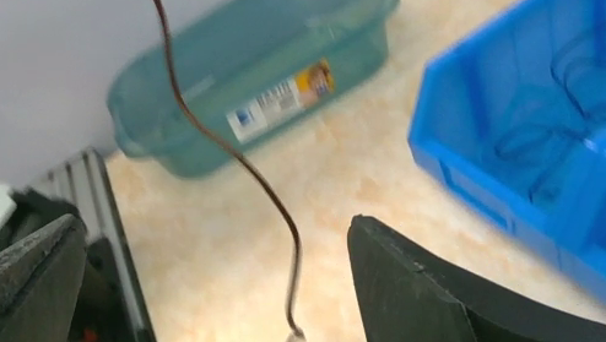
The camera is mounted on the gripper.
Operator: What's the depth to the spot at 418,147?
Robot: In this image, the depth of the spot at 418,147 is roughly 18.0in.
Operator: I want the depth gap: how far behind the spot at 72,291 is the spot at 583,297?
Robot: The additional distance from the camera to the spot at 583,297, beyond the spot at 72,291, is 10.0in.
Operator: The spot at 152,70 is how far from the camera?
Robot: The range from the camera to the spot at 152,70 is 28.6in.
Operator: Compared with the spot at 80,88, is the spot at 454,245 closer to the camera? Answer yes or no.
Robot: Yes.
Operator: The spot at 124,326 is less than 14in from camera, true? Answer yes or no.
Robot: No.
Operator: Measure the straight-line distance from the spot at 454,245 to the spot at 124,326.
Robot: The spot at 454,245 and the spot at 124,326 are 12.1in apart.
Operator: Estimate, in the real 3D scene, the distance from the spot at 80,88 to the spot at 583,297.
Robot: The Euclidean distance from the spot at 80,88 to the spot at 583,297 measures 24.8in.
